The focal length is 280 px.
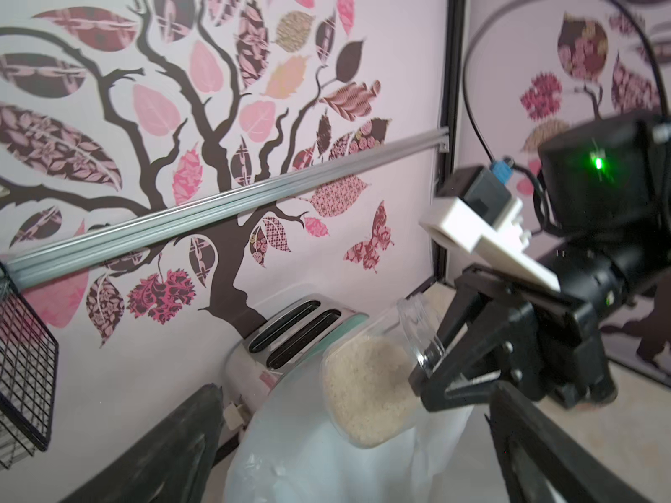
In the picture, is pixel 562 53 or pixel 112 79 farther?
pixel 562 53

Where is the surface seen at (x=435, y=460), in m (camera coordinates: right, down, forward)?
(0.114, 0.223, 0.319)

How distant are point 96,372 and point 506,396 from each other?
1.703 feet

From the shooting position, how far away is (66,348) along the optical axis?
38.5 cm

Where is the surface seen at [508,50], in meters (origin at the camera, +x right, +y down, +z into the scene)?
(0.390, -0.425, 0.594)

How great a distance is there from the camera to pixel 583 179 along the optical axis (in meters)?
0.166

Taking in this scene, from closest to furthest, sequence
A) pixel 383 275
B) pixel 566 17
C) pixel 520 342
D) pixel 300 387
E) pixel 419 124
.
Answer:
pixel 520 342, pixel 300 387, pixel 566 17, pixel 419 124, pixel 383 275

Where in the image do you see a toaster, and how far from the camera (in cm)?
(295, 331), 50.7 cm

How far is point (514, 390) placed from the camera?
81mm

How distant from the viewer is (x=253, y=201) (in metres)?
0.448

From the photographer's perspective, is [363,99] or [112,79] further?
[363,99]

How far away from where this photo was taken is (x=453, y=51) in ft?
2.194

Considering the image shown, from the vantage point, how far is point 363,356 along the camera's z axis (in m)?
0.213

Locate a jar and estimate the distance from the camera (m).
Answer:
[367, 383], 0.209 m

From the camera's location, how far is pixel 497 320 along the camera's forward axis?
17.1cm

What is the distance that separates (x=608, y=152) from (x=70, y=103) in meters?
0.492

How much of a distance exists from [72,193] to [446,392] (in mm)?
437

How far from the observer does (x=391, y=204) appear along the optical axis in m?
0.747

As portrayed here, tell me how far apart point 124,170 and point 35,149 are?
0.248 ft
